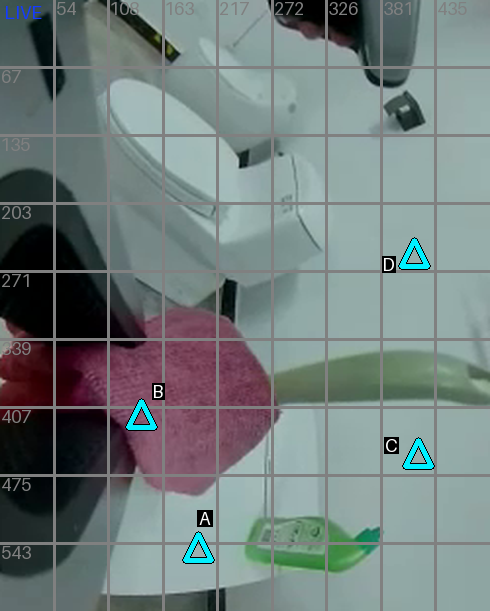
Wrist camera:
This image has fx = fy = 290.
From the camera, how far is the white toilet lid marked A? 0.329 metres
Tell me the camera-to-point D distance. 0.797 metres
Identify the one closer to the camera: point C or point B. Point B
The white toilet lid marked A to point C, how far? 0.507 metres
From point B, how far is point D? 0.902 metres
